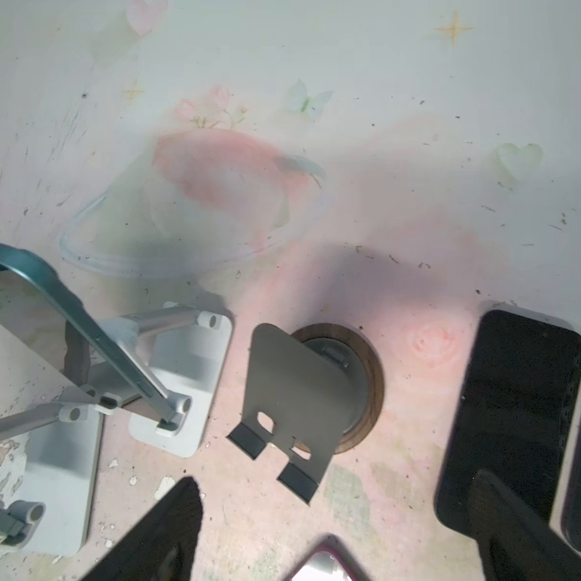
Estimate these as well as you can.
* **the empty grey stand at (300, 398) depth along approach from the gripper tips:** 8.1 cm
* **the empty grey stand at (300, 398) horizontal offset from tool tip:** left by 1.6 cm
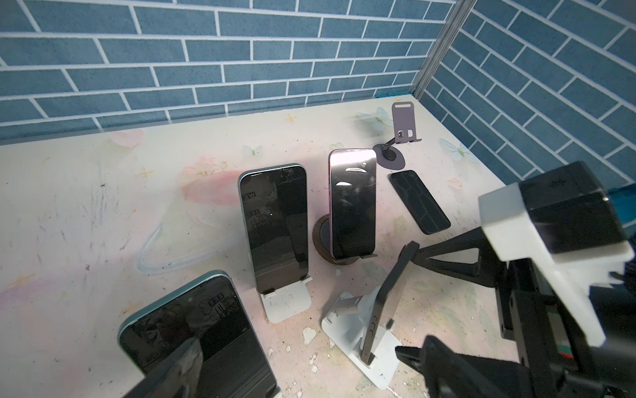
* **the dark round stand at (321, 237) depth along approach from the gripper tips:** 25.4 cm
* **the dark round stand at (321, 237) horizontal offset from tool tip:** right by 1.9 cm
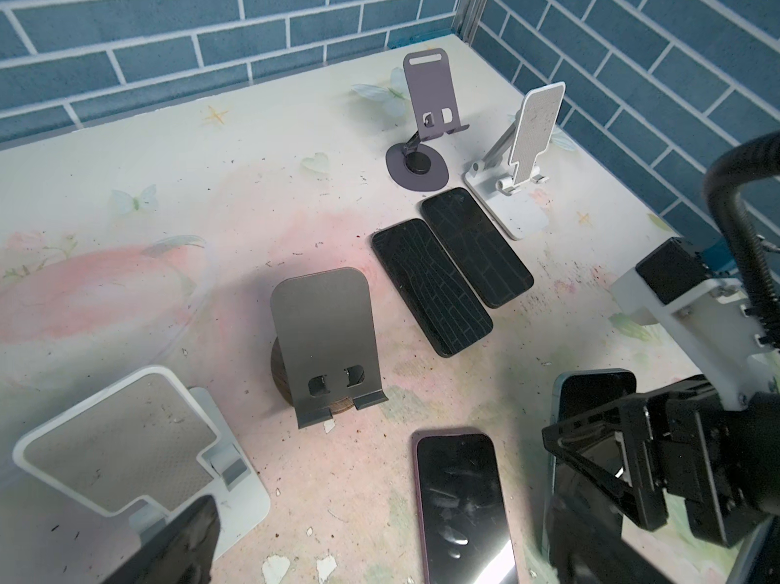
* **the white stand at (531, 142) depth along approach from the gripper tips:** 35.1 cm
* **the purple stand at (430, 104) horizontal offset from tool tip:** right by 5.2 cm
